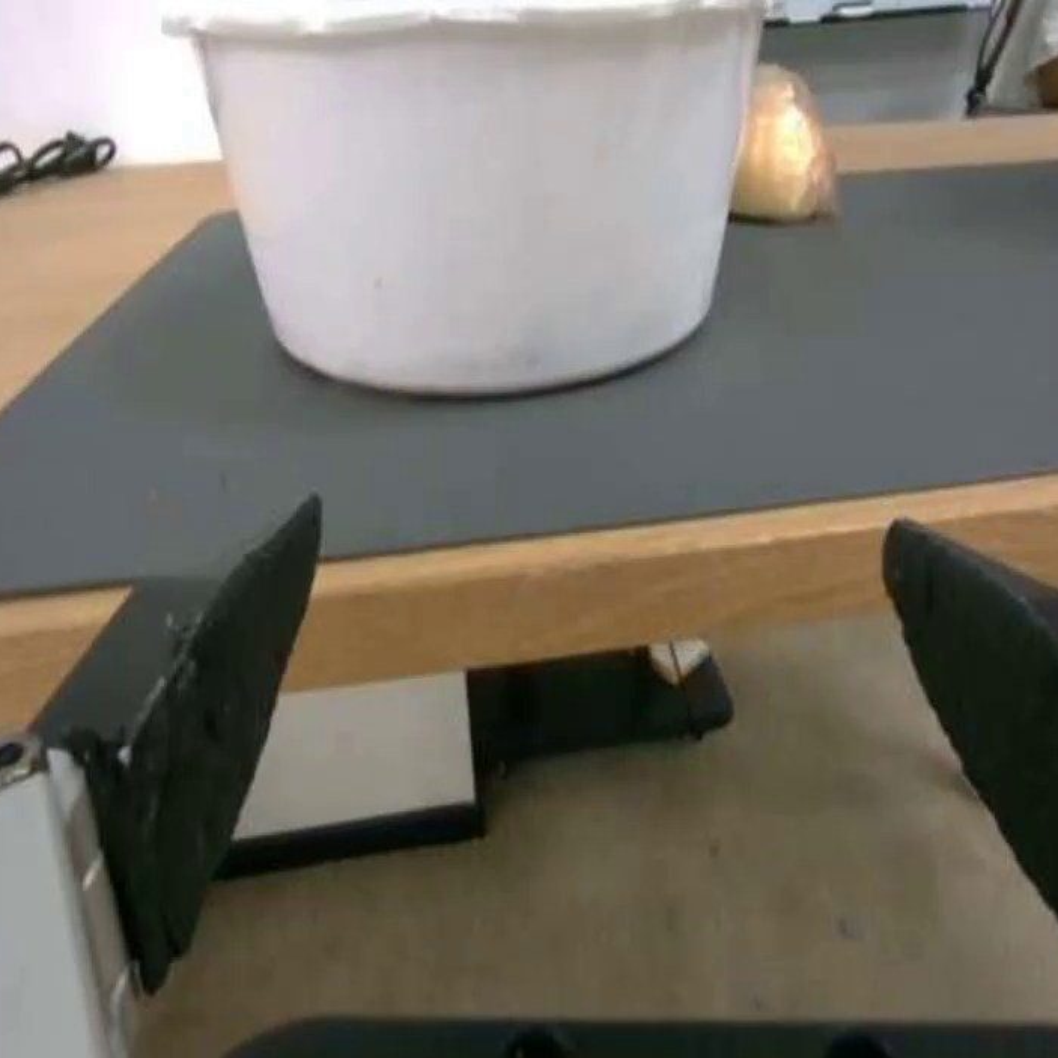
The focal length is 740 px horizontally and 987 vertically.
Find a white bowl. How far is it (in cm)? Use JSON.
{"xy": [476, 181], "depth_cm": 22.2}
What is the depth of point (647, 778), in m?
1.20
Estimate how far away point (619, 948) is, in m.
0.99
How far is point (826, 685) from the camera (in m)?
1.36
